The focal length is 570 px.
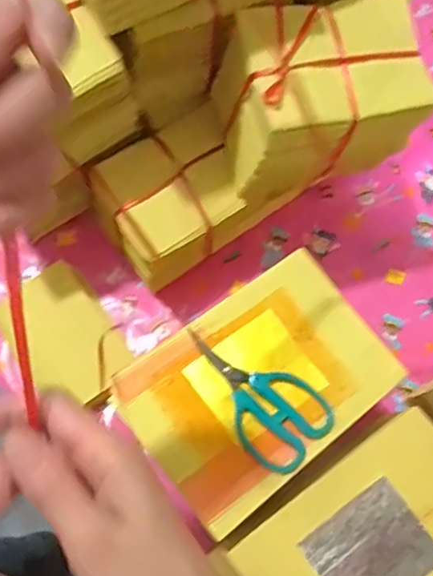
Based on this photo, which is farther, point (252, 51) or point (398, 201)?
point (398, 201)

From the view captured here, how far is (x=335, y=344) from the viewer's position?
1.773 feet

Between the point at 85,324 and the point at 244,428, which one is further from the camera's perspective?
the point at 85,324

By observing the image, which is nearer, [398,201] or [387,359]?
[387,359]

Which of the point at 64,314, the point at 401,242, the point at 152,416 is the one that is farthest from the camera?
the point at 401,242

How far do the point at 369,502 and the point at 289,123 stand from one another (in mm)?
349

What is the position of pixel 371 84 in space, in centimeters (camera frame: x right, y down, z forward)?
(13.4, -17.5, 51.5)

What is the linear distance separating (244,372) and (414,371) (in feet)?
0.901

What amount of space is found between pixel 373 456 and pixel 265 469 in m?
0.122

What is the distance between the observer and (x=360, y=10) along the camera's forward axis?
0.525 meters

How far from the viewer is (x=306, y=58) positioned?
0.506m

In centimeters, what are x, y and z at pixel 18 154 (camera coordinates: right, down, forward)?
(-6.9, -4.7, 20.2)

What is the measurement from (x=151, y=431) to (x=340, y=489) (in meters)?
0.189

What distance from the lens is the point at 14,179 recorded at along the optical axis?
0.206 meters

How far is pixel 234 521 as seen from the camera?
48.1cm

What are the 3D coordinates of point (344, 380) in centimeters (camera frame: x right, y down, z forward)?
(11.9, 8.6, 53.2)

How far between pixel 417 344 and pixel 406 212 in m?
0.174

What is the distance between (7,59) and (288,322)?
395mm

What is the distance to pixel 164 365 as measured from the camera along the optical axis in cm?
52.4

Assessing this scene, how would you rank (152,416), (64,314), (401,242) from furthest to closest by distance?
(401,242), (64,314), (152,416)

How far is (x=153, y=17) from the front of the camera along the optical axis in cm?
49.8

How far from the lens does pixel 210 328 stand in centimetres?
54.0

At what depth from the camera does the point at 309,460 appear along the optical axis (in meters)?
0.505
